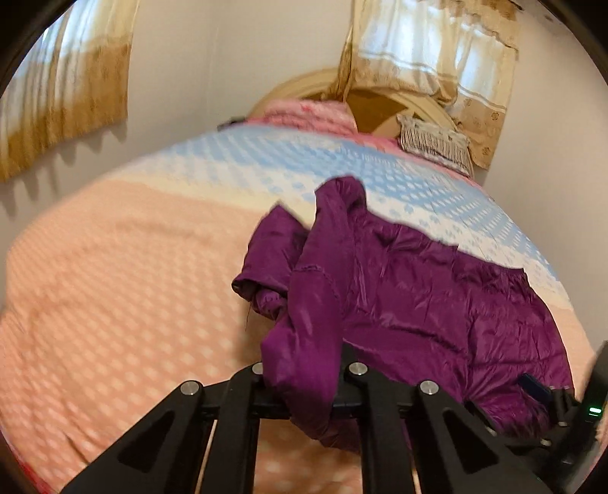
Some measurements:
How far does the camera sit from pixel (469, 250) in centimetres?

Looking through the camera, pixel (469, 250) is about 45.5 centimetres away.

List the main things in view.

A puffy purple garment held by a black gripper, a bed with a patterned cover, pillows, a curved headboard and curtains are in view.

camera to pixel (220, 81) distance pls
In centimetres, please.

From the viewpoint of this photo, pixel (220, 81) is 161.5 centimetres away.

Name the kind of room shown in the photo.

A bedroom

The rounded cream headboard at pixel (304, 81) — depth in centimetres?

From the viewpoint of this photo, the rounded cream headboard at pixel (304, 81) is 150.0 centimetres away.

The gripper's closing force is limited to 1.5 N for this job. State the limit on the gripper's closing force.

1.5 N

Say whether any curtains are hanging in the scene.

Yes, there are curtains.

